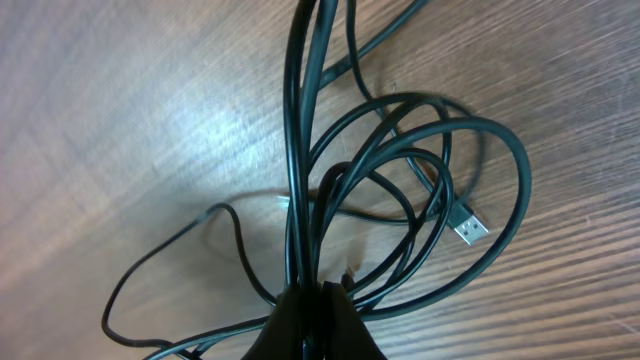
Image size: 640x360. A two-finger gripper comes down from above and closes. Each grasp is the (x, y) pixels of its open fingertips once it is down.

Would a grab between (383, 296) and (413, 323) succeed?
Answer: Yes

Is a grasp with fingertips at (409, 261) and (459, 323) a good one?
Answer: Yes

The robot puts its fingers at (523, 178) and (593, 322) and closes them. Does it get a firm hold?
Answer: No

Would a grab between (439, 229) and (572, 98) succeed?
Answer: No

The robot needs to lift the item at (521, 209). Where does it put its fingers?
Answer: [[467, 90], [526, 246]]

